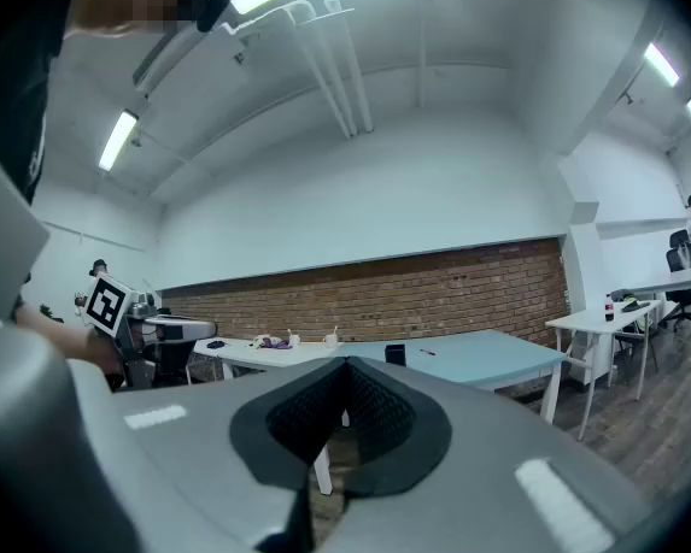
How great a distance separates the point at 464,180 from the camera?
3.938 feet

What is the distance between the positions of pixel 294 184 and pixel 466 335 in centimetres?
196.9

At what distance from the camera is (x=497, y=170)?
1.117 m

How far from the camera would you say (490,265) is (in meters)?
1.201

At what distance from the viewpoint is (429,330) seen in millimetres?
1287

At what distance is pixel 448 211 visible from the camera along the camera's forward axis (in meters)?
1.224

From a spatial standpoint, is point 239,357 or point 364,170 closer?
point 239,357

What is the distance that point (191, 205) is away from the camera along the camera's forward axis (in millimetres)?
2222

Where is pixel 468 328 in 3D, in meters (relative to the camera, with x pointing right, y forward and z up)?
(0.928, 1.200, -0.399)

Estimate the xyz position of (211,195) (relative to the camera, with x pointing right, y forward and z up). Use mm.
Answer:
(-1869, 2066, 1112)

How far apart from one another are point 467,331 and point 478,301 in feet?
0.800

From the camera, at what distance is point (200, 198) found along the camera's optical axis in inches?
84.87

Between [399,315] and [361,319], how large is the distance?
31.0cm

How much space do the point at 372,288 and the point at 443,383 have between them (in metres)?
1.397

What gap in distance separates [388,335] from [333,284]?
2.033 feet

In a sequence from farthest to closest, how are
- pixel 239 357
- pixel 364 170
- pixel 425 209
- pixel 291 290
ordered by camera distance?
1. pixel 291 290
2. pixel 364 170
3. pixel 425 209
4. pixel 239 357

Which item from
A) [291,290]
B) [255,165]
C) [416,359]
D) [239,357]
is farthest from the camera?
[255,165]

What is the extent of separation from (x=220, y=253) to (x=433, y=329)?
2.296 meters

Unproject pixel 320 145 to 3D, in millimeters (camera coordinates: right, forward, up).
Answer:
(-266, 1623, 1363)

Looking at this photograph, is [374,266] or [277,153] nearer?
[374,266]

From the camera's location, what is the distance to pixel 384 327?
4.575 ft

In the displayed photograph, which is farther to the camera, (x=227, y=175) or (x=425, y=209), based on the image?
(x=227, y=175)

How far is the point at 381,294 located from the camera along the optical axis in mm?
1432
